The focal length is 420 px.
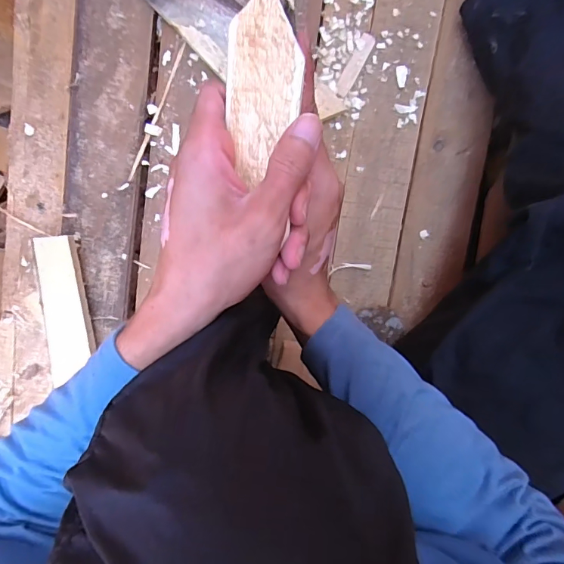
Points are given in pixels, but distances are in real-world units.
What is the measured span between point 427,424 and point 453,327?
154 mm

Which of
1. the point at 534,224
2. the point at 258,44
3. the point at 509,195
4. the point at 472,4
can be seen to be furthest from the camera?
the point at 472,4

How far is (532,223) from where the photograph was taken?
375mm

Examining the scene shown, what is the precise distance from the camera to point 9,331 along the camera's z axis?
0.574 metres

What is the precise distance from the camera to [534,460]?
0.398m

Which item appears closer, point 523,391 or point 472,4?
point 523,391

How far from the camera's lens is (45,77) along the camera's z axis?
52.3 centimetres

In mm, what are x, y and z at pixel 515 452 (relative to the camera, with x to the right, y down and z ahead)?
(223, 163, 405)

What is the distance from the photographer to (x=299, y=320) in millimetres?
303

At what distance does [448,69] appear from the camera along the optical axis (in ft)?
1.796

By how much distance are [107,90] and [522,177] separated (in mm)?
489

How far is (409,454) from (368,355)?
0.241ft

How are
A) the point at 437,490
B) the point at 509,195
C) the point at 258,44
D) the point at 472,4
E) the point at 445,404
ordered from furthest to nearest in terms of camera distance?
1. the point at 472,4
2. the point at 509,195
3. the point at 445,404
4. the point at 437,490
5. the point at 258,44

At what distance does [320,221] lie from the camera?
11.01 inches

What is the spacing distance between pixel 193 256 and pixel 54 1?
0.493 meters

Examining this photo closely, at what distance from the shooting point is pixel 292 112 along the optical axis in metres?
0.230

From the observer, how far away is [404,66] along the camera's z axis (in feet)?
1.762

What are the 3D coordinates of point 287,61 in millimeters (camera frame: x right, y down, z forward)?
(3, -116, 223)

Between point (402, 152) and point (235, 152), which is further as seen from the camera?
point (402, 152)

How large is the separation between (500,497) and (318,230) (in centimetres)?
22.0

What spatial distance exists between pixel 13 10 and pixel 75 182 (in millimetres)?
210

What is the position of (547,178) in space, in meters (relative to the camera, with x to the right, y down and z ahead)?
(0.259, -0.101, 0.413)

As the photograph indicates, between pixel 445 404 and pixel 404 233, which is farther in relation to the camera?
pixel 404 233
